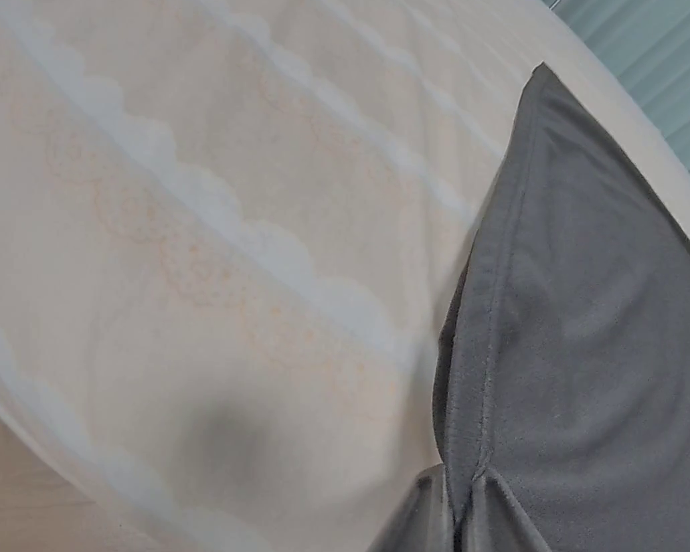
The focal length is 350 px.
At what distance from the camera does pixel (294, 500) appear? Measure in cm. 8.1 cm.
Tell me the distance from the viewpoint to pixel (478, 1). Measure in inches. 14.9 in.
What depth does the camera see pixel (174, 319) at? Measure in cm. 9.1 cm.
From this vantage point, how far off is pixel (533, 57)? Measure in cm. 35.3 cm.
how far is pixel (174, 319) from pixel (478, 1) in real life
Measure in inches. 20.7 in.
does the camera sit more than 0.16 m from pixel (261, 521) No.
